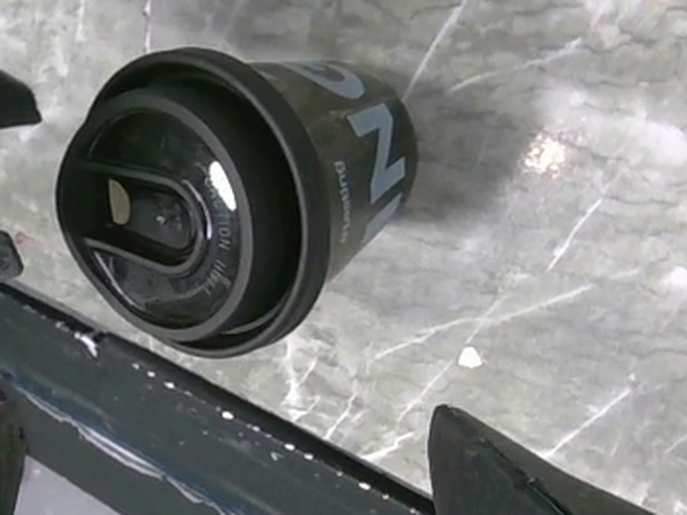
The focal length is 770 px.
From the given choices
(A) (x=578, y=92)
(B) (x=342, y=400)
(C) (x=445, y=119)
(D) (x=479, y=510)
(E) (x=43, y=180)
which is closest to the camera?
(D) (x=479, y=510)

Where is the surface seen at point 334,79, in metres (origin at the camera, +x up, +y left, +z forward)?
(0.055, 0.003, 0.246)

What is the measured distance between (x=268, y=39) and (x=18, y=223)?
0.675 ft

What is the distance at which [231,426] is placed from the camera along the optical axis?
1.269 feet

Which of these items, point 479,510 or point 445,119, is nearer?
point 479,510

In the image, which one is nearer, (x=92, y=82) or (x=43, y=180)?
(x=92, y=82)

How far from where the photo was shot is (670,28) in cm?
24.2

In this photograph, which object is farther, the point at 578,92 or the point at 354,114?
the point at 578,92

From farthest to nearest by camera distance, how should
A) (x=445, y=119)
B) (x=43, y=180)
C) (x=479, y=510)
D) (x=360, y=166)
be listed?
(x=43, y=180)
(x=445, y=119)
(x=360, y=166)
(x=479, y=510)

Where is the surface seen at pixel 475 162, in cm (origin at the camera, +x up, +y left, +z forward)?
(3.3, -4.6, 28.3)

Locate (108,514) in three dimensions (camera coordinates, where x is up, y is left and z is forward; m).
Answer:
(-0.165, 0.151, 0.468)

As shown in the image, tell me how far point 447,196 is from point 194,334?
0.121 m

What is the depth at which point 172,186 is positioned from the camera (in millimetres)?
204

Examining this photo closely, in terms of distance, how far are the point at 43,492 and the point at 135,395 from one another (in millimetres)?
150

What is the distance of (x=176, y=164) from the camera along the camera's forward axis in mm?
203

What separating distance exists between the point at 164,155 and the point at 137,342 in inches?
8.78

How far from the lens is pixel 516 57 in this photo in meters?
0.265

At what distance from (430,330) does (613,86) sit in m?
0.112

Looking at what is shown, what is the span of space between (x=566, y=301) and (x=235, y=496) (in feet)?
0.705

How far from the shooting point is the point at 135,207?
0.717 feet

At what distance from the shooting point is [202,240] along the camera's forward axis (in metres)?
0.203

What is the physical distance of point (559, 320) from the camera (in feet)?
0.938

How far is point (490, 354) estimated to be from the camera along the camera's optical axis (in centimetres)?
30.3
